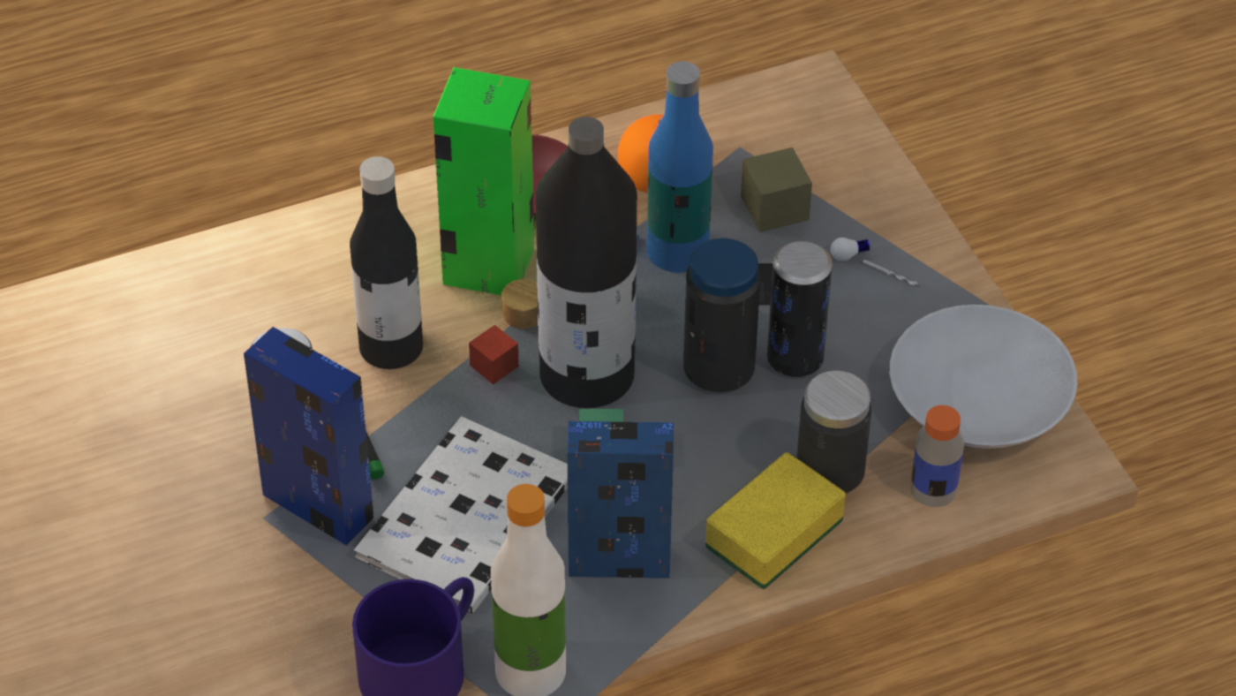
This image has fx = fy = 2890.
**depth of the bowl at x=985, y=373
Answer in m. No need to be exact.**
2.7m.

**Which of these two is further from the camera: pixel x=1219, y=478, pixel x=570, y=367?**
Pixel x=1219, y=478.

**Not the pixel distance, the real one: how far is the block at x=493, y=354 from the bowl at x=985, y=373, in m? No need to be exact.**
0.5m.

